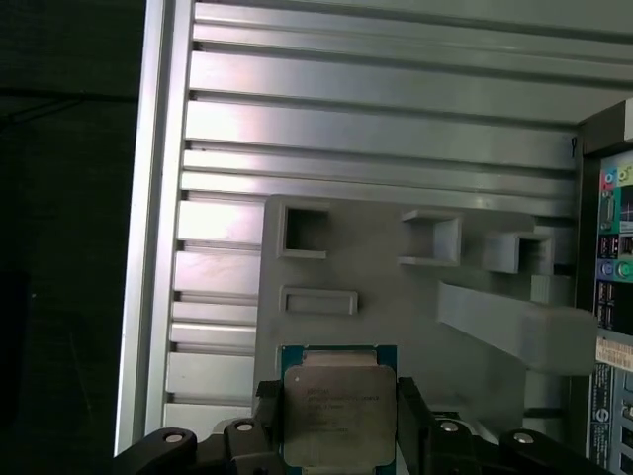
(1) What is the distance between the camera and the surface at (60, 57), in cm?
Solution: 114.5 centimeters
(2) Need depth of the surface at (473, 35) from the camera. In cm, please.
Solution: 32.4 centimeters
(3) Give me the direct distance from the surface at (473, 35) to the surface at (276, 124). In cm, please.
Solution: 18.1 centimeters
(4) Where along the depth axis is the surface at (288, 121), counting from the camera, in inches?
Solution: 12.4 inches
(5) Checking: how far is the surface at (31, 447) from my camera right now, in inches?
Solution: 43.5 inches
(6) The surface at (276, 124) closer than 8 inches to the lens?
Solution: nope
